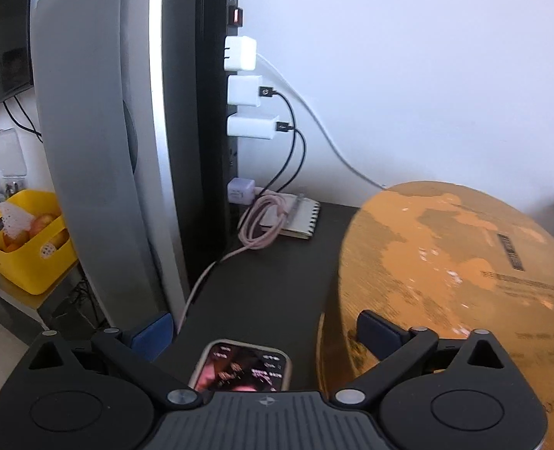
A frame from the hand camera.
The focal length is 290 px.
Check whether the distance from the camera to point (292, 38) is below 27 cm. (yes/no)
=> No.
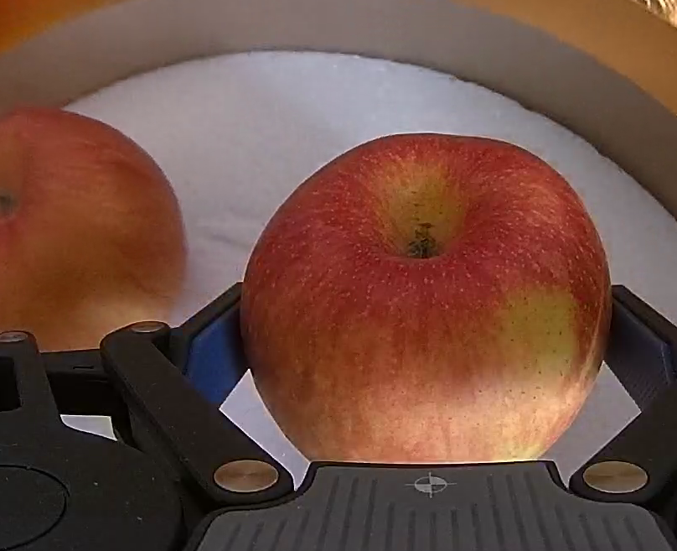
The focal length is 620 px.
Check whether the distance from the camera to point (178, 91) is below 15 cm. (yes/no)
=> No.
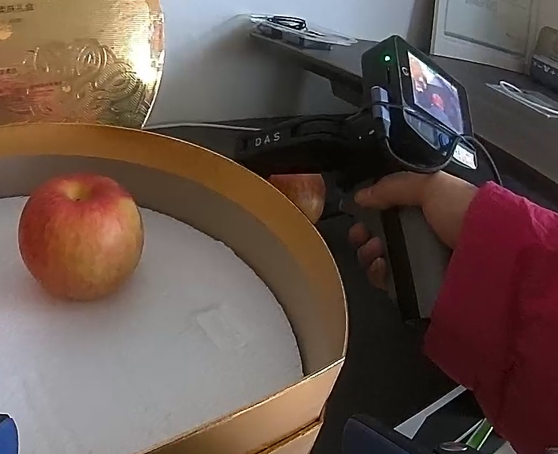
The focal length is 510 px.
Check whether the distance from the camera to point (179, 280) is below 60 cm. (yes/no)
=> Yes.
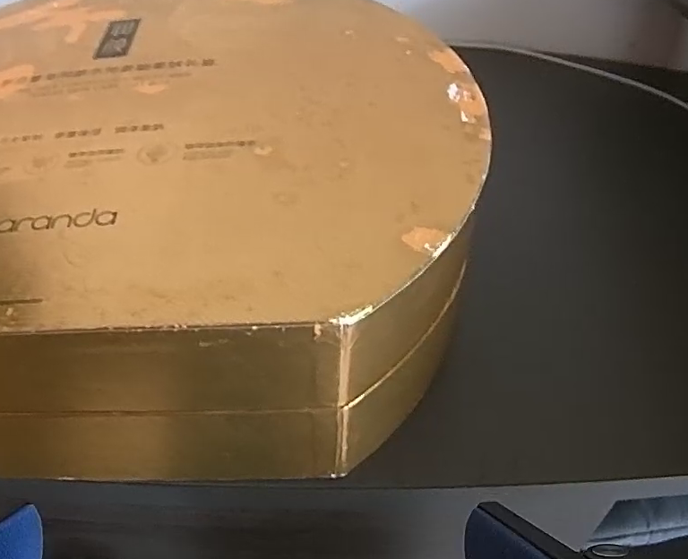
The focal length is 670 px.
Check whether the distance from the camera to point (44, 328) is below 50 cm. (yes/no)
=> Yes.
